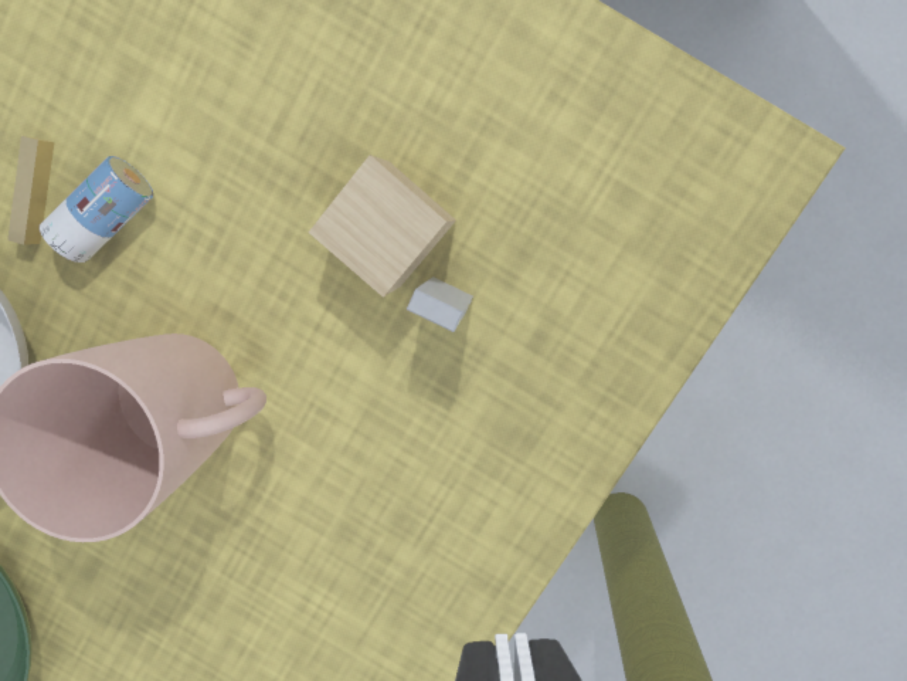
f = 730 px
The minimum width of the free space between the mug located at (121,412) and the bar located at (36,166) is 9 cm.
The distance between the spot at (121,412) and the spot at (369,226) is 22 cm.
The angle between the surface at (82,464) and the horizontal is 87 degrees.
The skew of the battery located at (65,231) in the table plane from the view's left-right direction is 40 degrees.
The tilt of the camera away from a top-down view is 12 degrees.
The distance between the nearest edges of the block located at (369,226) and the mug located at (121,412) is 9 cm.
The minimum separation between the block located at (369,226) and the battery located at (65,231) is 11 cm.
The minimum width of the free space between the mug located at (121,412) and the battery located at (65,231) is 6 cm.
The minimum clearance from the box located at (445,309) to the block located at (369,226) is 1 cm.
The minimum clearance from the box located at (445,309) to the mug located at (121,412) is 10 cm.
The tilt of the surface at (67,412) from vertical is 4 degrees.
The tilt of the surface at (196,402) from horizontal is 87 degrees.
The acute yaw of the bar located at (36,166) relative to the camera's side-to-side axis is 75 degrees.
